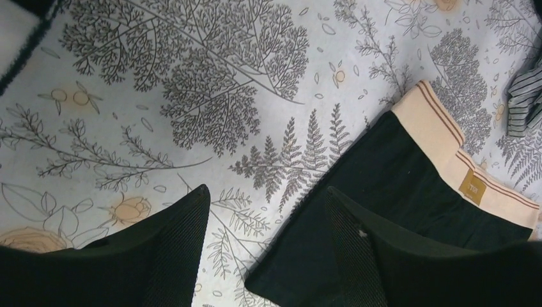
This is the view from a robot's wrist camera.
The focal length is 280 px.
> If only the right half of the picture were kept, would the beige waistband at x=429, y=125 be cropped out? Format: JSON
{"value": "no"}
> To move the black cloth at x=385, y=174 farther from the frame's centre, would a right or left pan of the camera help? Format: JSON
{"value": "left"}
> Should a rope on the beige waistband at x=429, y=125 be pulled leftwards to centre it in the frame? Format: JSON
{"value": "yes"}
